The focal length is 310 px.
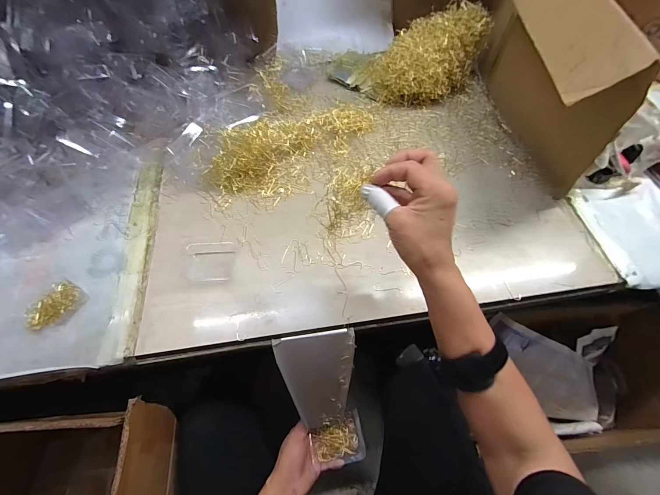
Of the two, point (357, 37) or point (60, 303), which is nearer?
point (60, 303)

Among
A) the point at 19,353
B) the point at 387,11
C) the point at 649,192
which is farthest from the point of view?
the point at 387,11

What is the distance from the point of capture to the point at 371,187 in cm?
31.4

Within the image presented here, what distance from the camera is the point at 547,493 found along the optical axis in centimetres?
25.2

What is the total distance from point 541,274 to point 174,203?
0.624 meters

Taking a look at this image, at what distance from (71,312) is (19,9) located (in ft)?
1.476

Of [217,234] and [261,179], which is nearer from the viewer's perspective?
[217,234]

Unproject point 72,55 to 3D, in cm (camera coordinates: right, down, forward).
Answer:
(-42.2, -31.5, 50.1)

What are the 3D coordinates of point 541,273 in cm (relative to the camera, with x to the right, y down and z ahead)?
(33.1, 4.0, 48.0)

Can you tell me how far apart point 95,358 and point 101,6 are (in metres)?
0.569

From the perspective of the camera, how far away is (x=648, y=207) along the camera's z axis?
0.559 m

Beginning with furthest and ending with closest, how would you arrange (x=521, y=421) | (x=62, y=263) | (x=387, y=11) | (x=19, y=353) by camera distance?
(x=387, y=11) > (x=62, y=263) > (x=19, y=353) > (x=521, y=421)

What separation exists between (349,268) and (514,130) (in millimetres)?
509

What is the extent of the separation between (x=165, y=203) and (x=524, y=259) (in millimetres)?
619

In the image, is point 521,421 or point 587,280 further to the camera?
point 587,280

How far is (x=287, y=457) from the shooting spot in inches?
17.75

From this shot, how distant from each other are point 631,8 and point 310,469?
1185mm

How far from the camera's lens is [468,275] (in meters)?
0.479

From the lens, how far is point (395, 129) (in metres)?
0.655

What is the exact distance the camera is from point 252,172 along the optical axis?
1.880 feet

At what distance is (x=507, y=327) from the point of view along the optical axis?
0.753 m

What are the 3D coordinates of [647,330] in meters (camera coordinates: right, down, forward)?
(0.870, 0.229, 0.840)

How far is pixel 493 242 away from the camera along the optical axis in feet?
1.686
